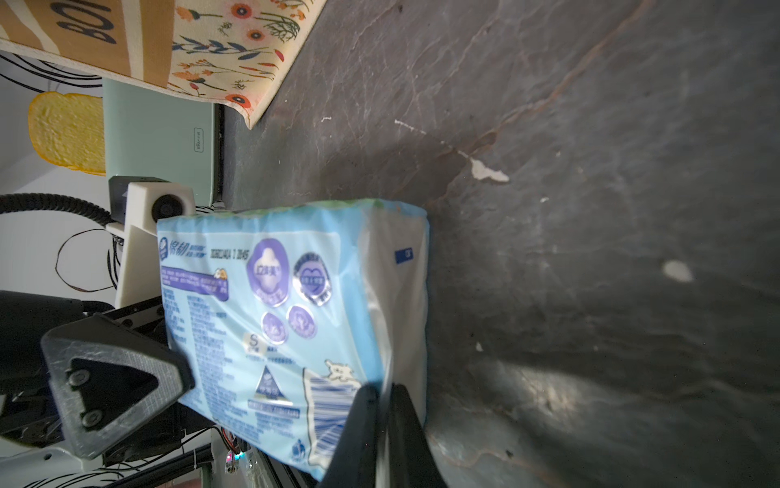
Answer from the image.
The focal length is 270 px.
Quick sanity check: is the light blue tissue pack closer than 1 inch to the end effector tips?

Nope.

